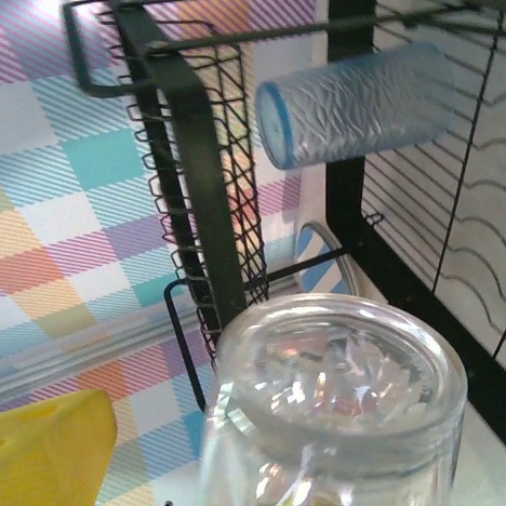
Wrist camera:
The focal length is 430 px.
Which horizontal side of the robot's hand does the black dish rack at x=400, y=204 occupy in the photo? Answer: right
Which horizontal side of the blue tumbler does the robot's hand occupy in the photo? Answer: left
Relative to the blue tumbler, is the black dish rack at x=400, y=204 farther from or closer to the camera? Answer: farther
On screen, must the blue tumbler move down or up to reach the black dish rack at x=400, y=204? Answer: down
